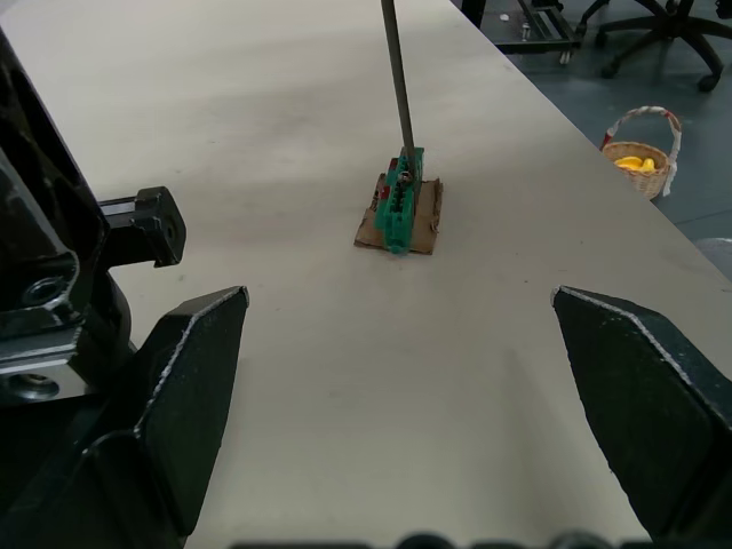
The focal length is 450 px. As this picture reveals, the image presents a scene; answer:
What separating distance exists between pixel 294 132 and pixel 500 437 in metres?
0.170

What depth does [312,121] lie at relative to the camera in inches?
8.83

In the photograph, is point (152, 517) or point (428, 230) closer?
point (152, 517)

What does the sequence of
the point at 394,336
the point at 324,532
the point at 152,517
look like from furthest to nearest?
the point at 394,336
the point at 324,532
the point at 152,517

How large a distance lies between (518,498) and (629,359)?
0.044m

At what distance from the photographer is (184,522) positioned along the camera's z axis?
0.067m

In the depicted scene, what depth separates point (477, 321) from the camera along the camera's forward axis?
131 mm

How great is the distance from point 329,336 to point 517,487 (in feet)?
0.206

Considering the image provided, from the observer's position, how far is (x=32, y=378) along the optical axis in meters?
0.062

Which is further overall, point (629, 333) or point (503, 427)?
point (503, 427)

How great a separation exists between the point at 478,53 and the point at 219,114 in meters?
0.152

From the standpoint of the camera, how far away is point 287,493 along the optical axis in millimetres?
103

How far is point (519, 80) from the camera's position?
23.3cm

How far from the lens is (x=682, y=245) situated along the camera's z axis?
0.144 meters

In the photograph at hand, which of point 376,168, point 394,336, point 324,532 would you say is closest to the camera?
point 324,532

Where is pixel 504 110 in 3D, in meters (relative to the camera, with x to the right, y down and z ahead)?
(0.066, -0.079, 0.215)

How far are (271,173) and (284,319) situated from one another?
8.3 cm

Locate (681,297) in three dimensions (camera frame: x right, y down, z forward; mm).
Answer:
(92, 7, 130)

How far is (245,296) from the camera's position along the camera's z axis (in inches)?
4.01

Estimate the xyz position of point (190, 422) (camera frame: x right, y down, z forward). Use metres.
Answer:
(-0.028, 0.023, 0.071)

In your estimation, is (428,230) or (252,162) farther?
(252,162)

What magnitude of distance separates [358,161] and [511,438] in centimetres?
13.1

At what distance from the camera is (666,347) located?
67 millimetres
